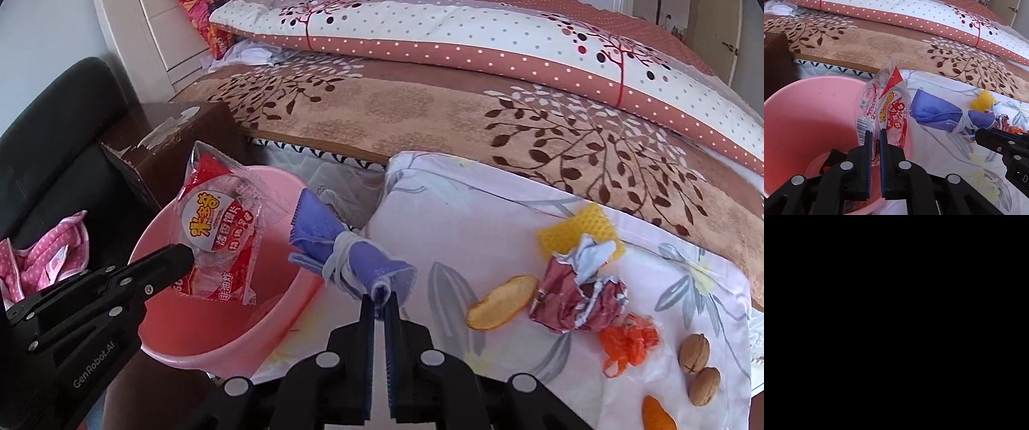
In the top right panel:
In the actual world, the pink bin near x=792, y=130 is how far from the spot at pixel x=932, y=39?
0.50 metres

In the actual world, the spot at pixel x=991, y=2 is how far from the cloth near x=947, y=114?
3.72 metres

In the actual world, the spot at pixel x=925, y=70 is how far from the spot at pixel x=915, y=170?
0.34 metres

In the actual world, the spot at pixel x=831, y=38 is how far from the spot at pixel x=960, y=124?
0.40 metres

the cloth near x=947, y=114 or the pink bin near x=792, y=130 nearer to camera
the cloth

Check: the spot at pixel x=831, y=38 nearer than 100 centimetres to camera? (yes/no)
yes

